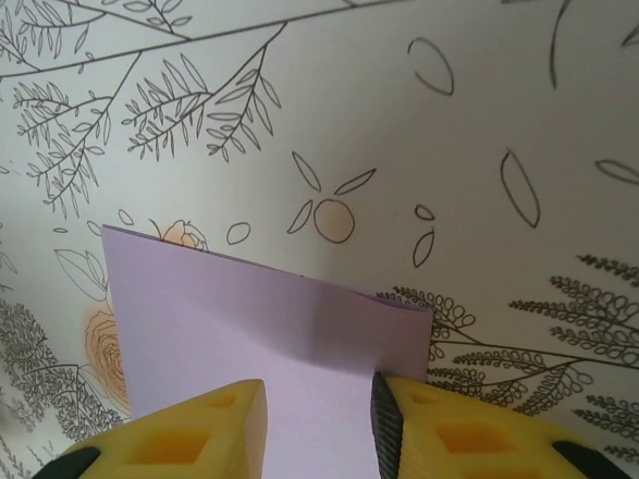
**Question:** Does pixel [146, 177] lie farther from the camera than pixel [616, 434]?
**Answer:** yes

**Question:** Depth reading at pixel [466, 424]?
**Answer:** 2.8 inches

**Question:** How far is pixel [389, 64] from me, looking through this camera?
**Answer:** 2.9 inches

